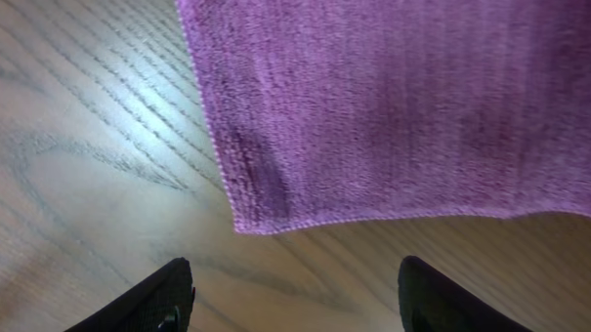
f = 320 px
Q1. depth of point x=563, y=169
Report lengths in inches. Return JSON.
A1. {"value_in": 5.1}

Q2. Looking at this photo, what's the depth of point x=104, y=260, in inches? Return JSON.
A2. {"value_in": 7.0}

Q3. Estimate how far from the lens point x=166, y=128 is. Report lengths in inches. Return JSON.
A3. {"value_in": 5.7}

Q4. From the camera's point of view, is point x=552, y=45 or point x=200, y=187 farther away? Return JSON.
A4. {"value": "point x=200, y=187"}

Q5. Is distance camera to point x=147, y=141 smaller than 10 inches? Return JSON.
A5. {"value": true}

